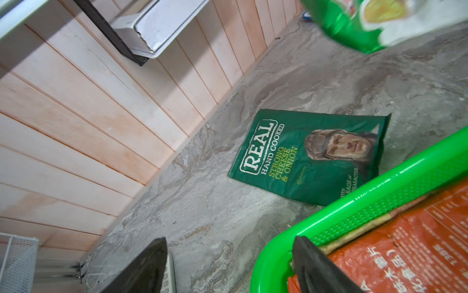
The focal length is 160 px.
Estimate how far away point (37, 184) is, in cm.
35.1
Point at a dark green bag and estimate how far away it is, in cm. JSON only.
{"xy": [307, 157], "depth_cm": 31.7}
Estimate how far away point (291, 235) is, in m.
0.192
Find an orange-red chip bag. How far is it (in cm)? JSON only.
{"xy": [412, 255], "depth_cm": 18.5}
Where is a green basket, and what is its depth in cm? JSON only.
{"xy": [338, 223], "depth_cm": 19.2}
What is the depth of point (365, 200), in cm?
18.4
